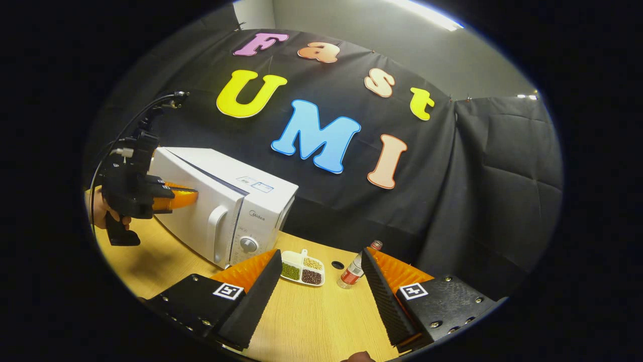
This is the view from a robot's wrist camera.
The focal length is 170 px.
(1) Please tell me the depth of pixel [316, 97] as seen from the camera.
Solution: Around 65.4 cm
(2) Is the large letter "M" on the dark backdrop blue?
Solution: Yes, it is blue.
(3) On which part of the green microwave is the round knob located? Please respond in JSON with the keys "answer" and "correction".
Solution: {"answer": "The round knob is on the front, beside the door handle.", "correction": "The microwave is white, not green."}
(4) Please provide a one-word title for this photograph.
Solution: Robotics
